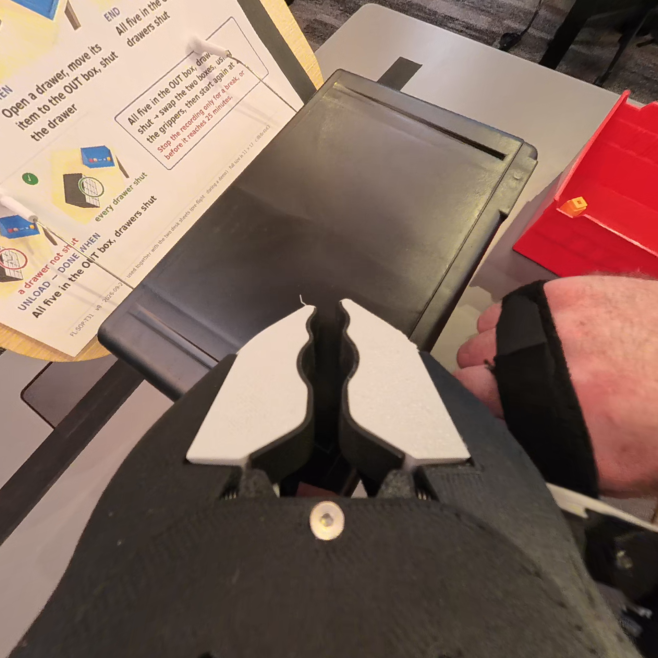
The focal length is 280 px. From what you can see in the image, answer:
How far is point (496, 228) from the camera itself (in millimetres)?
170

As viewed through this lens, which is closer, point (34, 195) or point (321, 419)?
point (321, 419)

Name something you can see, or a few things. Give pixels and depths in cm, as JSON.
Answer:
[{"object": "black cabinet", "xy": [356, 213], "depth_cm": 17.1}, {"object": "printed sheet", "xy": [117, 142], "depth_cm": 18.7}]

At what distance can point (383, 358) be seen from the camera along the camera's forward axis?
0.092 metres

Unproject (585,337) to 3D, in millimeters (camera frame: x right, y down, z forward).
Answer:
(99, 3, 107)

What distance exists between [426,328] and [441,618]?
0.401ft

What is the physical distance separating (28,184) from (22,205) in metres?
0.018

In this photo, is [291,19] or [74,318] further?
[291,19]

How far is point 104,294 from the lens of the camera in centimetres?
19.3

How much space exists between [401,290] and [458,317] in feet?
0.856

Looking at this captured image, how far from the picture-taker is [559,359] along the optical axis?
4.14 inches

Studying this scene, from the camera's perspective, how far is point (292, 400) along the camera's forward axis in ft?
0.252

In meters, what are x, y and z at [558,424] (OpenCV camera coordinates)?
(0.083, 0.035, 0.100)

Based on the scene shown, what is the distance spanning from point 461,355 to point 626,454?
0.239 feet

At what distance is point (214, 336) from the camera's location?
149 mm

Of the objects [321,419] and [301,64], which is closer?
[321,419]

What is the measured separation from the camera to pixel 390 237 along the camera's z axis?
0.543 feet

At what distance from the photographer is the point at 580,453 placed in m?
0.095
